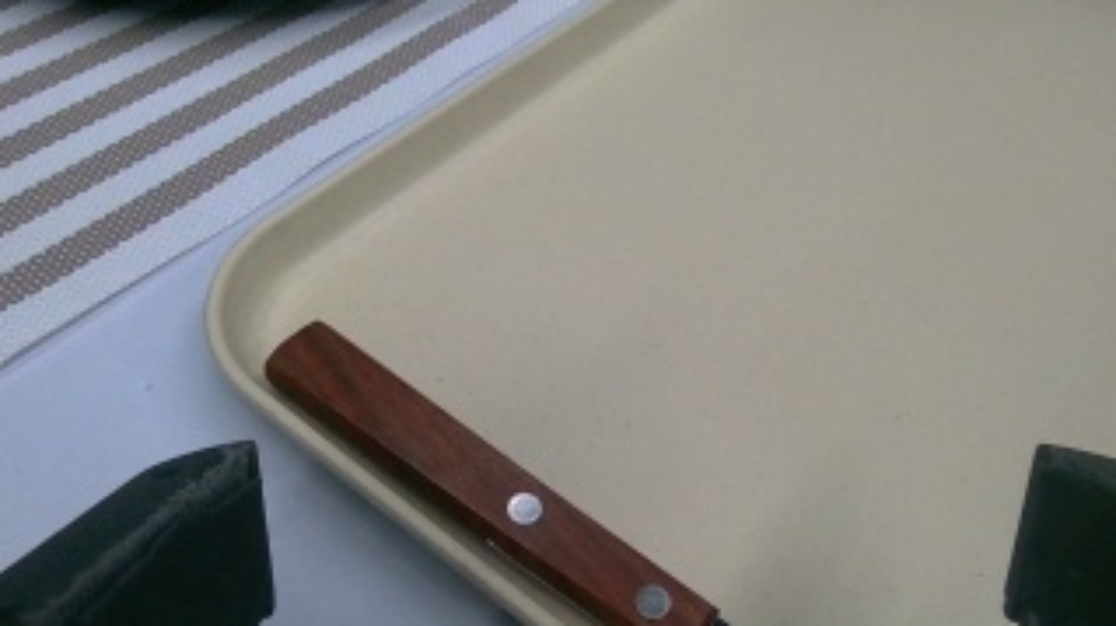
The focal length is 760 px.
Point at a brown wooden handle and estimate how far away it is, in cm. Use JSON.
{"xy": [327, 375], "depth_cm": 14.8}
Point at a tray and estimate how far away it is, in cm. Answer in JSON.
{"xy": [799, 253], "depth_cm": 19.0}
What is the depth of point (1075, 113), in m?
0.233
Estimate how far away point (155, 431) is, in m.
0.152
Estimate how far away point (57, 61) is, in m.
0.219
